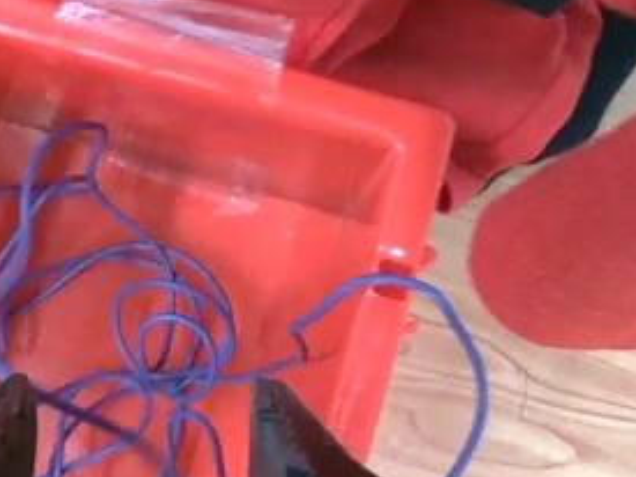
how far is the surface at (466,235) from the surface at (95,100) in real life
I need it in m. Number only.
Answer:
0.108
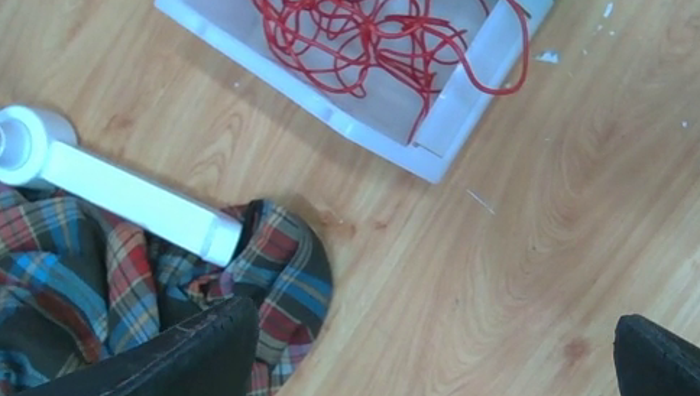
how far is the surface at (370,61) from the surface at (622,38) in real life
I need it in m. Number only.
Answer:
0.150
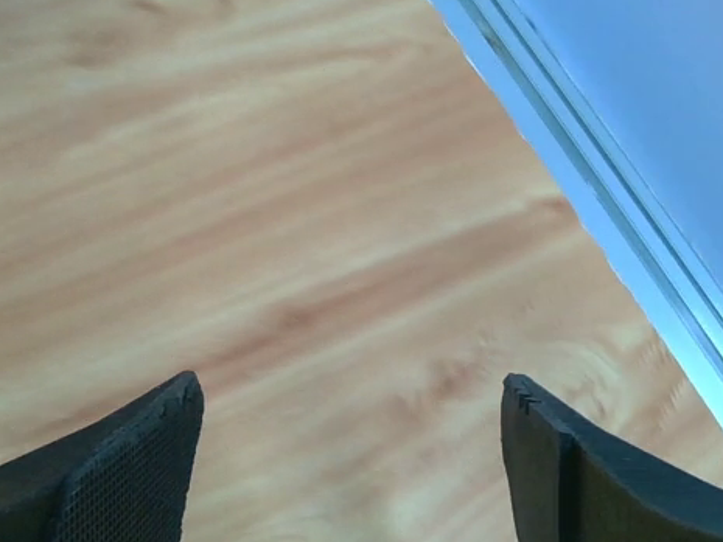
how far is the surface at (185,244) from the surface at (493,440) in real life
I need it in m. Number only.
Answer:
0.156
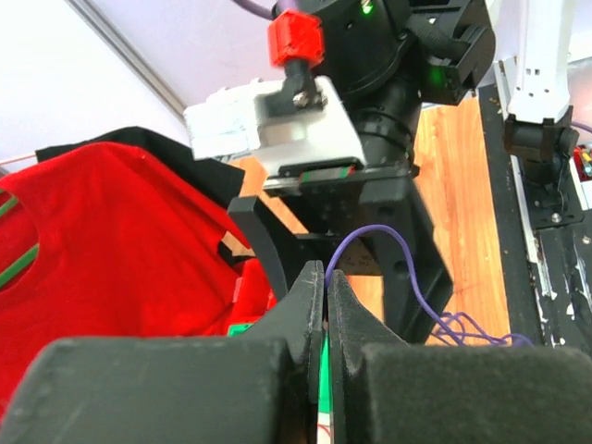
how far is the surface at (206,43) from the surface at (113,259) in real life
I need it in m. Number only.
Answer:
0.522
